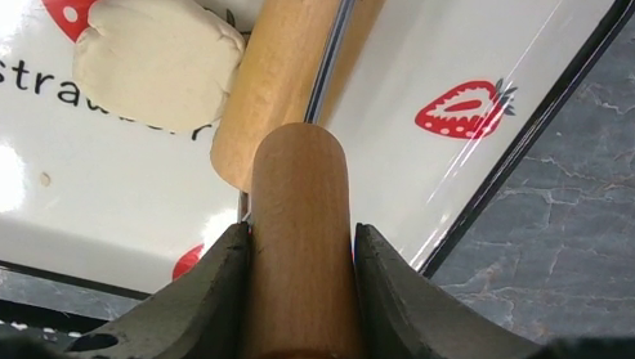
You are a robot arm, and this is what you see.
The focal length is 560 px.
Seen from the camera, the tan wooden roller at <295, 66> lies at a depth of 8 in.
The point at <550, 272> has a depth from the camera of 13 in.
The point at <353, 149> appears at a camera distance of 11 in.
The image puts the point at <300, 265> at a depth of 5 in.
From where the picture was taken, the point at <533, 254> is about 13 in away.
